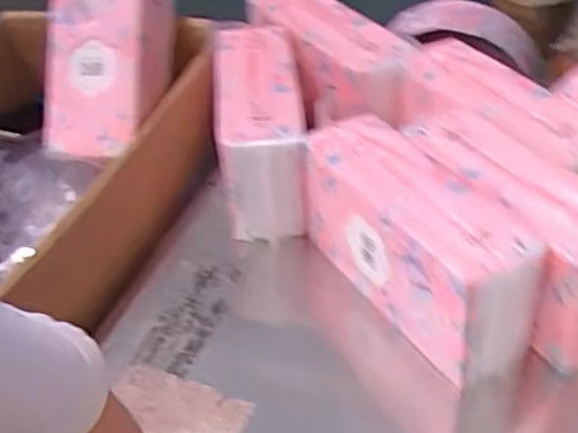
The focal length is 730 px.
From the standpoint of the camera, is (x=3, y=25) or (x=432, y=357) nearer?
(x=432, y=357)

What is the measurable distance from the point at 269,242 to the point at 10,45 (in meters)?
0.58

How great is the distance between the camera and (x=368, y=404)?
72.0cm

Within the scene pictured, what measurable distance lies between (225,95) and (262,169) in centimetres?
9.5

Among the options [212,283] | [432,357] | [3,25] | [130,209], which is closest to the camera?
[432,357]

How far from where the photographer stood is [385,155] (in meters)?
0.68

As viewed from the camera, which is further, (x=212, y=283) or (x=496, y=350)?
(x=212, y=283)

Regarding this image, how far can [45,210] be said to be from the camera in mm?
937

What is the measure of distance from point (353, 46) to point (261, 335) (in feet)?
1.14

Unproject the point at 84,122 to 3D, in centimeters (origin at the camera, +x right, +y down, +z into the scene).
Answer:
(-24.6, -11.3, 88.1)

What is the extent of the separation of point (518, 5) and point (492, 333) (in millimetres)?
2174

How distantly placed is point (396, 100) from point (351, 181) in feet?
0.68

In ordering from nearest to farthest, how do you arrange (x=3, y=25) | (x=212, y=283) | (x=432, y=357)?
(x=432, y=357) → (x=212, y=283) → (x=3, y=25)

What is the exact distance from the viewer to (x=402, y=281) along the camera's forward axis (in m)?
0.64

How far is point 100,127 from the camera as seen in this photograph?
2.875 ft

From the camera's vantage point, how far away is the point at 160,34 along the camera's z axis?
921 mm

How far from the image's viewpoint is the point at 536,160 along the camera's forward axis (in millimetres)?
668

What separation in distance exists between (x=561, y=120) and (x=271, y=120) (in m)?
0.29

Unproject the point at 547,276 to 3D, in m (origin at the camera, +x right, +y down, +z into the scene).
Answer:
(0.213, 0.049, 0.594)

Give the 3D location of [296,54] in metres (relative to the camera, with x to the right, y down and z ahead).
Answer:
(0.009, -0.197, 0.887)

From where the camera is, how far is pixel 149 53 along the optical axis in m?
0.93

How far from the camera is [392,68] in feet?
2.64

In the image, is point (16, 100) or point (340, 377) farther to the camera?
point (16, 100)
